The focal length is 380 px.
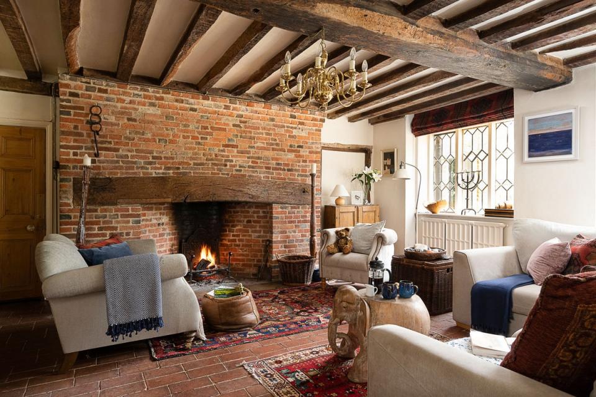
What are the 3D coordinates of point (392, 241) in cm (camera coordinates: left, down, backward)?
(-111, 51, -441)

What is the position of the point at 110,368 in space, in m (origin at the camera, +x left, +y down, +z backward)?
(1.31, 1.18, -2.63)

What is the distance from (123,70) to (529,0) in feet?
12.2

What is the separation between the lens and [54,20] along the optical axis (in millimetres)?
3209

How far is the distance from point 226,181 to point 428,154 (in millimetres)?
3606

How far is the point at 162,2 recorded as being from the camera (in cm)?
289

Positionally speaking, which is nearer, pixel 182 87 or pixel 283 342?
pixel 283 342

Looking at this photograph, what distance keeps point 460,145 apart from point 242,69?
3701 mm

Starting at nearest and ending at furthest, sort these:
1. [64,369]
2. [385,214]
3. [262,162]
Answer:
[64,369]
[262,162]
[385,214]

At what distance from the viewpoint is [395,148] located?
6.62m

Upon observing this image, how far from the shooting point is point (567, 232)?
3.26m

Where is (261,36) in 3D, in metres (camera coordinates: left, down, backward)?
(0.31, -1.37, -3.20)

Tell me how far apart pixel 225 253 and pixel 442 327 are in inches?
130

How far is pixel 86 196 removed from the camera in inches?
161

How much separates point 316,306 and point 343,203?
267 cm

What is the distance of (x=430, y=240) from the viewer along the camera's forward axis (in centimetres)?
619

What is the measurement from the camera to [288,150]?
5543 mm

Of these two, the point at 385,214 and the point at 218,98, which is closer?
the point at 218,98

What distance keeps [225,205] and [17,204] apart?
8.26ft

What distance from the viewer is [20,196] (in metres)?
4.35

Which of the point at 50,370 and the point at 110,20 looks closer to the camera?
the point at 50,370

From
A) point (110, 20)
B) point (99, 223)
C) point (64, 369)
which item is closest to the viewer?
point (64, 369)

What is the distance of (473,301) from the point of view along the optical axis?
3.08 meters
